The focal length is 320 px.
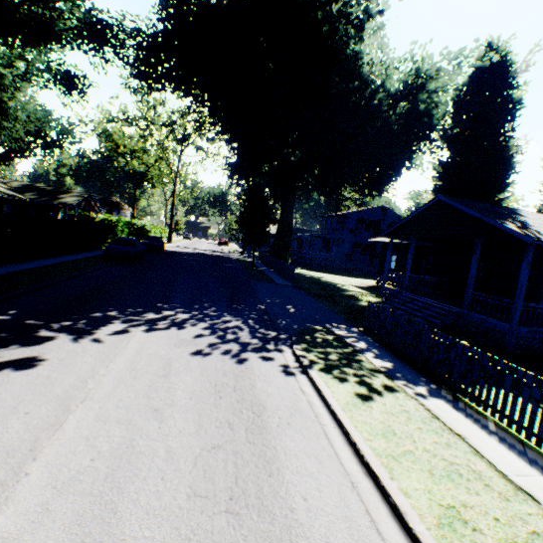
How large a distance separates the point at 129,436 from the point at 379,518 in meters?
3.47

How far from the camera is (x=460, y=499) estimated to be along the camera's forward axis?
416 centimetres

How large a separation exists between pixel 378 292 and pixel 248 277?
11067 mm

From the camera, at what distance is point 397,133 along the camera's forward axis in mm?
29003

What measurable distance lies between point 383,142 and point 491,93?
8686mm

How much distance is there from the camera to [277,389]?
6.75 meters

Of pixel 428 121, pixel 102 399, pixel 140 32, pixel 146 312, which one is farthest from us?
pixel 140 32

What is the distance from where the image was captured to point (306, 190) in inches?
1619

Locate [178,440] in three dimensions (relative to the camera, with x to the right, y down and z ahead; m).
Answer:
(-1.36, 2.46, 4.69)

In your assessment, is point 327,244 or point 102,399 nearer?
point 102,399

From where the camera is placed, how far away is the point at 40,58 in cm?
2507

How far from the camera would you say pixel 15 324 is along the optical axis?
8.21 metres

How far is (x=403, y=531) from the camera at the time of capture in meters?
3.70

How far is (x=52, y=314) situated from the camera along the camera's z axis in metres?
9.36

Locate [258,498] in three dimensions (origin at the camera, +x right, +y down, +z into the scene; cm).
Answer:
(-16, 273, 386)

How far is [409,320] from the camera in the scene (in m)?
9.81

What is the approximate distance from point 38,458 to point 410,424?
578 centimetres

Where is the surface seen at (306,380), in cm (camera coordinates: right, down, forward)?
(82, 253, 741)

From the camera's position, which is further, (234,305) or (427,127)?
(427,127)

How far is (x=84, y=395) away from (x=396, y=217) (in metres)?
47.7

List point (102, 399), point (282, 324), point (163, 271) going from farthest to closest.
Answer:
point (163, 271) > point (282, 324) > point (102, 399)

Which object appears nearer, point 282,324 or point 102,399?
point 102,399

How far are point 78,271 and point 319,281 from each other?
18.6 metres
